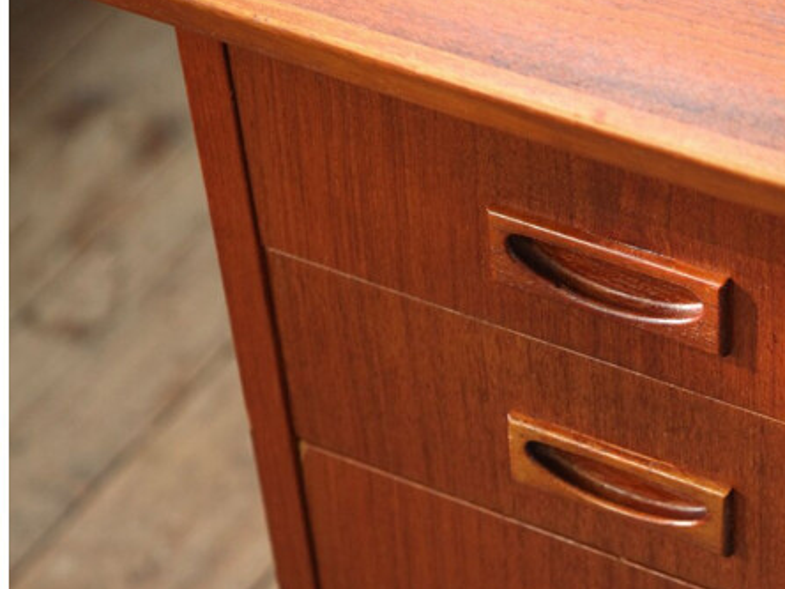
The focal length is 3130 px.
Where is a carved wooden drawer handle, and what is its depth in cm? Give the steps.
Position in the image: (610, 278)
Edges: (488, 237), (725, 319)
Span in pixels = sqrt((725 - 488)**2 + (319 - 237)**2) = 251 px
Real span ~ 10.6 cm
Depth = focal length * real span / span in pixels = 3130 * 10.6 / 251 = 132.2 cm
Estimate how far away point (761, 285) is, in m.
1.29
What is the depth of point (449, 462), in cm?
143.8
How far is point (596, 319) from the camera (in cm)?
133.9
